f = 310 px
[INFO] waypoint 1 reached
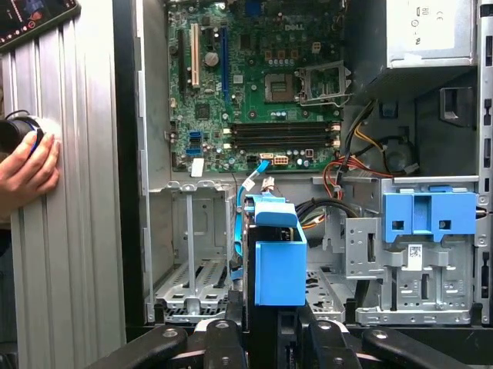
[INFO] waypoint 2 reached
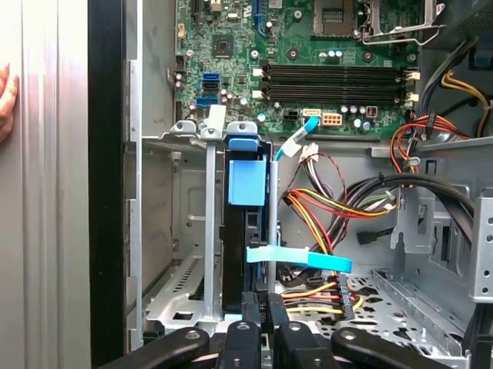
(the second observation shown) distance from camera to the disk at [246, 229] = 18.2cm
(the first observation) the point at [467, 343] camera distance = 27.6cm
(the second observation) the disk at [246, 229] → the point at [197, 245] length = 16.7cm
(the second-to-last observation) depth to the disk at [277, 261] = 12.3cm
